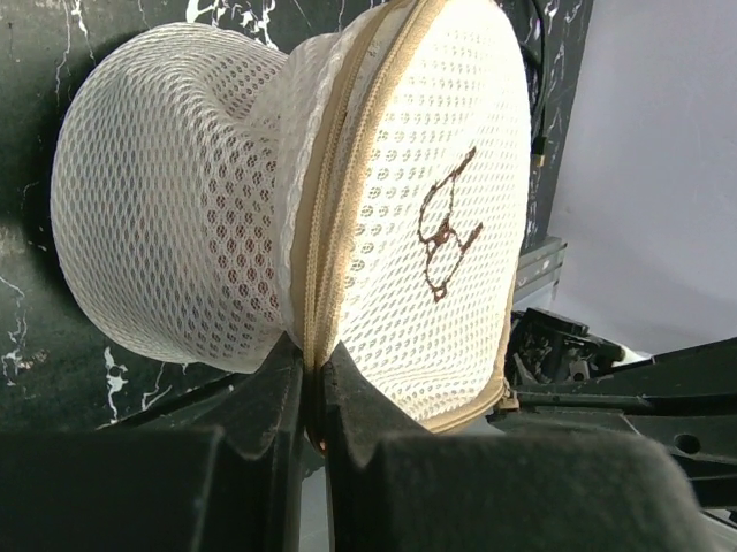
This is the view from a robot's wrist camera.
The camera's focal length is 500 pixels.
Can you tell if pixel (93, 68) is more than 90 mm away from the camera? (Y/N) Y
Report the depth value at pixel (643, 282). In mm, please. 689 mm
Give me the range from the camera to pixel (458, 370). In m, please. 0.207 m
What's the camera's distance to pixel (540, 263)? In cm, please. 70.3 cm
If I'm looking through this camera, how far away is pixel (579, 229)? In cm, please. 72.0 cm
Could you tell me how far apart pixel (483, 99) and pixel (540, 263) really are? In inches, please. 22.6 in
